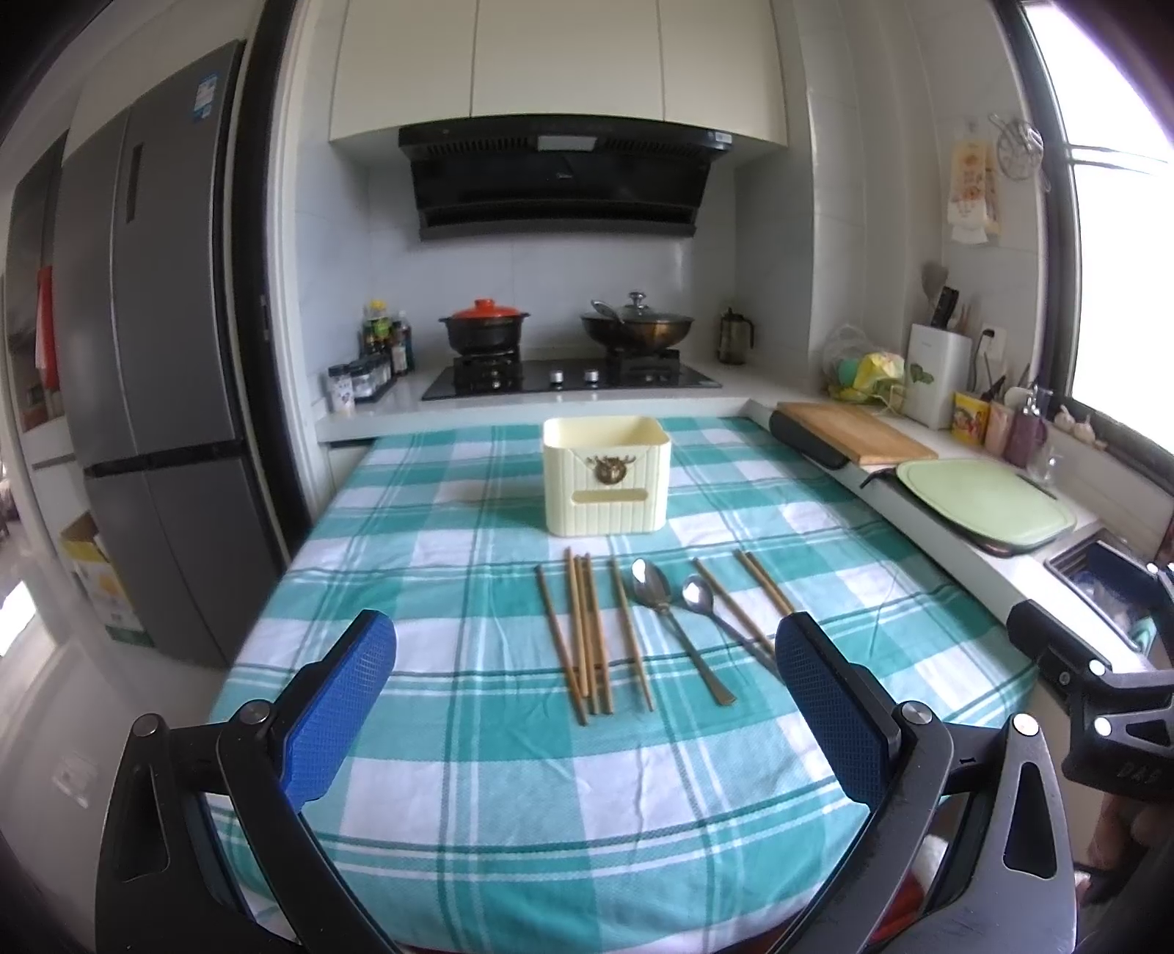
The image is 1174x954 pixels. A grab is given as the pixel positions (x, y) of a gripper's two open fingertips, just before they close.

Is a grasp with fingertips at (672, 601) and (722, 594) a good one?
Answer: Yes

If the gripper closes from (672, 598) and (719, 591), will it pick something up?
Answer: Yes

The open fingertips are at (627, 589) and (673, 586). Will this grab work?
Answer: Yes

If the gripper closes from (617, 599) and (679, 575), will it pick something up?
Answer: Yes

